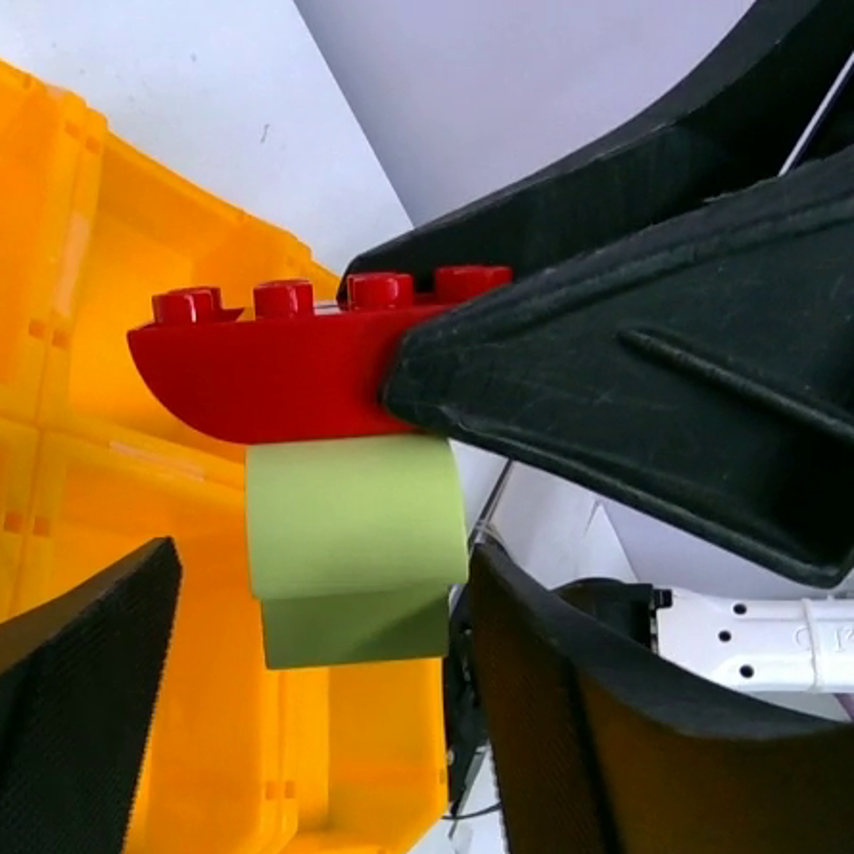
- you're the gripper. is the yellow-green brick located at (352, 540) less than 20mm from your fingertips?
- No.
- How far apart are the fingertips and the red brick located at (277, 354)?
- 5cm.
